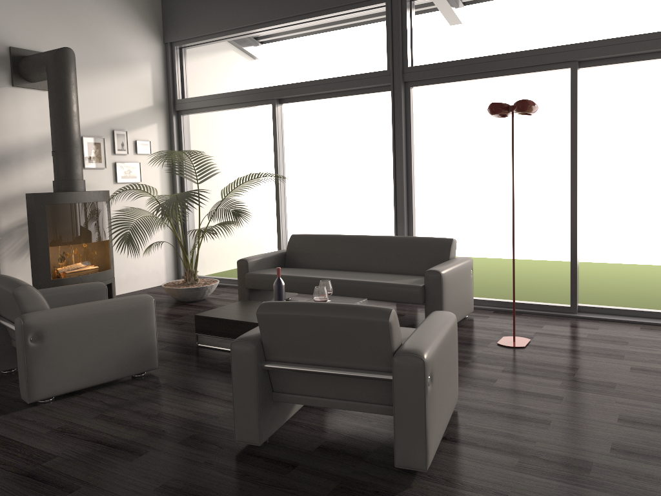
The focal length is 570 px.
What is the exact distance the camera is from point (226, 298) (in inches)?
249

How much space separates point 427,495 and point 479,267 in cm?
592

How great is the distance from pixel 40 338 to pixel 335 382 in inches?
73.4

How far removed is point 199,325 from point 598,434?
2888 mm

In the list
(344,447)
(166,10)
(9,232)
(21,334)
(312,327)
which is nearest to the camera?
(312,327)

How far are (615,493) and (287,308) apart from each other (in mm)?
1525

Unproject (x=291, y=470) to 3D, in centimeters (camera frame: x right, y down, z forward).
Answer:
(-17, 108, 252)

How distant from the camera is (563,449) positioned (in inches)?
104

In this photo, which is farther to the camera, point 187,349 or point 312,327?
point 187,349

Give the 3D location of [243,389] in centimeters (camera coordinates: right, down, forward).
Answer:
(-41, 77, 269)

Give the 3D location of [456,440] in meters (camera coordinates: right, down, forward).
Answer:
(0.60, 1.03, 2.75)

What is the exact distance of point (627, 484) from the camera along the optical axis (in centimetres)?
232

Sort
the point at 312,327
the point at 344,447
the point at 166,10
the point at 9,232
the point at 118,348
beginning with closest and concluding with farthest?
the point at 312,327
the point at 344,447
the point at 118,348
the point at 9,232
the point at 166,10

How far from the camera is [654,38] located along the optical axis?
4.55 m

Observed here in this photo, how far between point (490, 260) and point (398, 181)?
3.35 meters

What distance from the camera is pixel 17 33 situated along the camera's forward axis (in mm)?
5688

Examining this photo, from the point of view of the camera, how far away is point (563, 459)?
254 centimetres

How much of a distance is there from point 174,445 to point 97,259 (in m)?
3.70

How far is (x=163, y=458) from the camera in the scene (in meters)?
2.67

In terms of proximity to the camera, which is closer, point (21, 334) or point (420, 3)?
point (21, 334)

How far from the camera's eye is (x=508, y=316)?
5.12m

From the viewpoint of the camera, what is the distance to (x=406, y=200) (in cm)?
581

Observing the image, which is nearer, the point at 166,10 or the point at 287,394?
the point at 287,394
